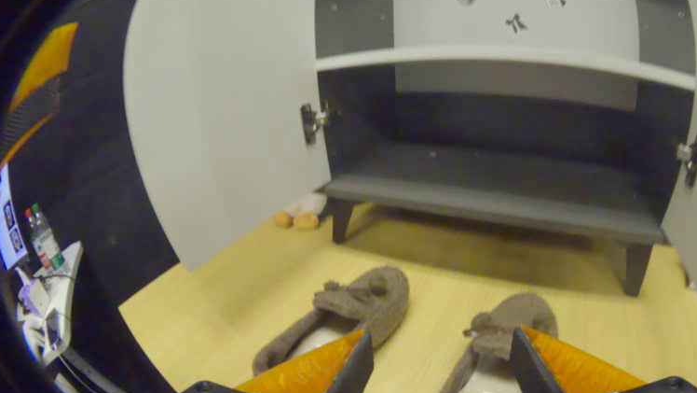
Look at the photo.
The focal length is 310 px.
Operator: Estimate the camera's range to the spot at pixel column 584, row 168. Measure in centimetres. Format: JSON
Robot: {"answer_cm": 36.4}
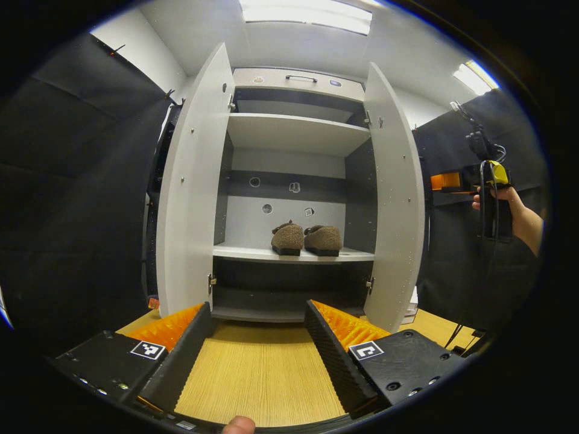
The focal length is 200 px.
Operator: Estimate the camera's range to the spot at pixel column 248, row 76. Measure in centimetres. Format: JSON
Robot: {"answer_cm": 51.8}
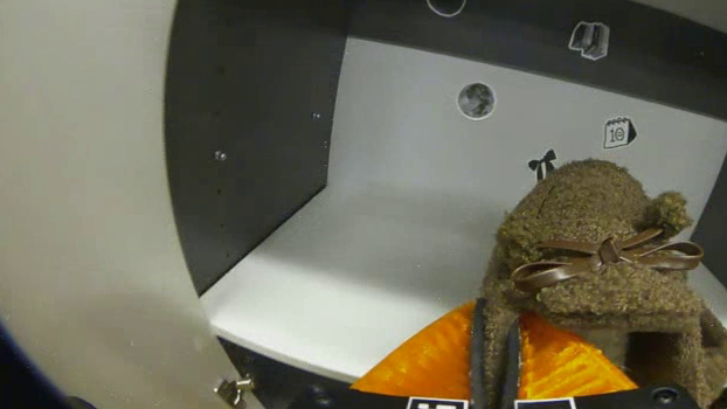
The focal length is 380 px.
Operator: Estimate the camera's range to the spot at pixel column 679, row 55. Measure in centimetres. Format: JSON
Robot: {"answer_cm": 26.1}
